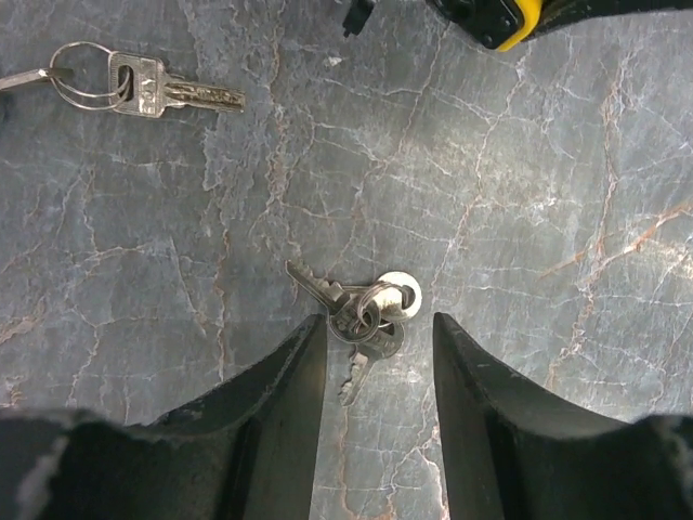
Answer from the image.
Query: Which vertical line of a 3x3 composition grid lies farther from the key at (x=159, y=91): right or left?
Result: right
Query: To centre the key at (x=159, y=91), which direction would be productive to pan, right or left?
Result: left
